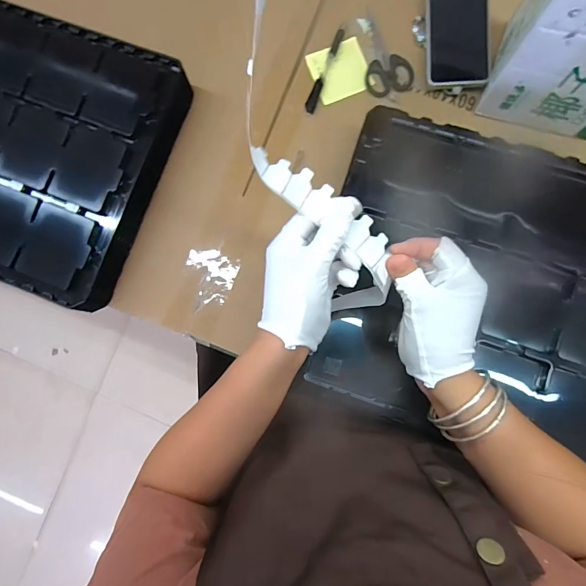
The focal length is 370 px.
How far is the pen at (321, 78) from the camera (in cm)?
51.5
